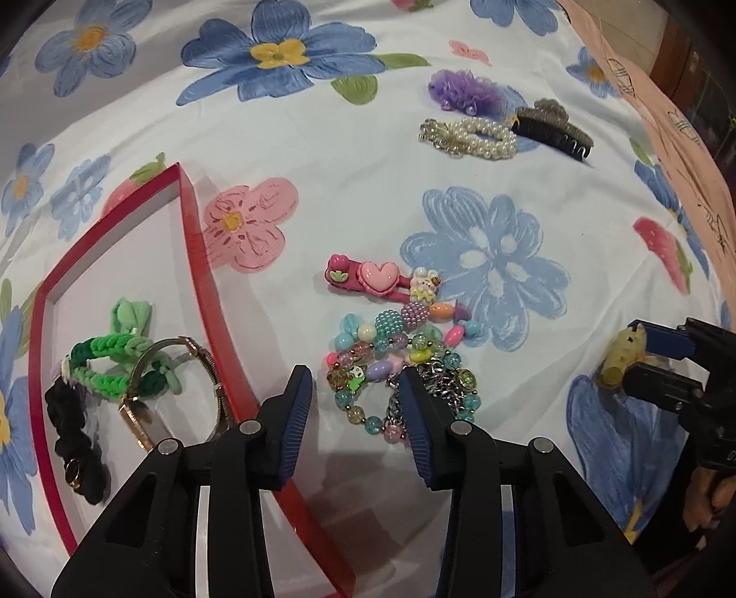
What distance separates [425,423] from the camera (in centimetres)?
8.0

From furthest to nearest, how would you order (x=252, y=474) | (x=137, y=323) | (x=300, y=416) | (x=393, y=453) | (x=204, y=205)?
(x=204, y=205)
(x=137, y=323)
(x=393, y=453)
(x=300, y=416)
(x=252, y=474)

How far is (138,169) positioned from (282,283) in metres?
0.21

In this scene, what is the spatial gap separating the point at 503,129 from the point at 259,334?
256 millimetres

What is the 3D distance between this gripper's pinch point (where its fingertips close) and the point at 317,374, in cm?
1.7

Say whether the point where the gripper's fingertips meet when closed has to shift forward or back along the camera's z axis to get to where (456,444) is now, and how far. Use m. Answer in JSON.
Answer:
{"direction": "back", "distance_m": 0.060}

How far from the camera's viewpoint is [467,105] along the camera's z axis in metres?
0.22

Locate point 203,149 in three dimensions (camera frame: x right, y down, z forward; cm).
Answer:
(-13.3, -13.5, 19.7)

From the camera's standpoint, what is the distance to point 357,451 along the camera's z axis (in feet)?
0.38

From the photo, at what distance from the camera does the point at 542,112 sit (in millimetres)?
191

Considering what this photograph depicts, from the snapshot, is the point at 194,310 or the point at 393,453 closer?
the point at 393,453

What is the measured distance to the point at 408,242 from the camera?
157 millimetres

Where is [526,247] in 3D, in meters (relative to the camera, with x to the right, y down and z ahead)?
(0.110, -0.036, 0.157)

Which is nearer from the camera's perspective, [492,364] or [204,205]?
[492,364]

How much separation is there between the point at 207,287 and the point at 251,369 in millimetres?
49

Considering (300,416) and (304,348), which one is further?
(304,348)

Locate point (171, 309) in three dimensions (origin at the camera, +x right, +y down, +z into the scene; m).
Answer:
(-0.112, 0.004, 0.148)

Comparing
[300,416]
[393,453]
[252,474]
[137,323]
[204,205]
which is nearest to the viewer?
[252,474]

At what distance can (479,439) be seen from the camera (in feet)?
0.23

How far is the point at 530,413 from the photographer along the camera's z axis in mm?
106

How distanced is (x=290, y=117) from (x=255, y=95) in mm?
75

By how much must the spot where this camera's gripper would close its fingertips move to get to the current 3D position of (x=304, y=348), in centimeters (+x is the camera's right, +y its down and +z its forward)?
(-2.5, -1.2, 0.6)

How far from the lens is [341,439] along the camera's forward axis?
11.8 centimetres

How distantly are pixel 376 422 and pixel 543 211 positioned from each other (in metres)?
0.18

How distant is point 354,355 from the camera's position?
132 millimetres

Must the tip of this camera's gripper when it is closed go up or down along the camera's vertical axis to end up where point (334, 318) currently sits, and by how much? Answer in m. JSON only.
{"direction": "up", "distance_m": 0.027}

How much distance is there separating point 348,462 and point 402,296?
85mm
